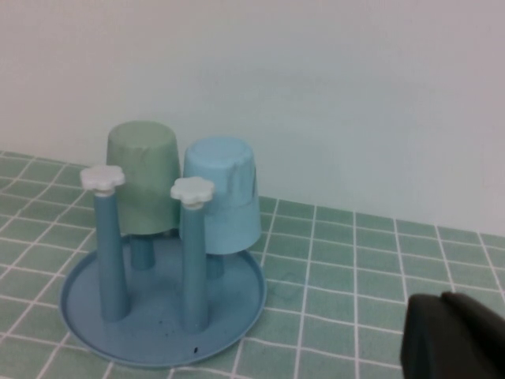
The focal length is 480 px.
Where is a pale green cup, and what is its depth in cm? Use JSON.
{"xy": [143, 174], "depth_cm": 33.4}
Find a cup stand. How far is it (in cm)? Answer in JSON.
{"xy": [158, 332], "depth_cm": 33.8}
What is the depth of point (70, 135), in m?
0.517
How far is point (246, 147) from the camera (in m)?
0.338
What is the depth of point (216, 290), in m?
0.373
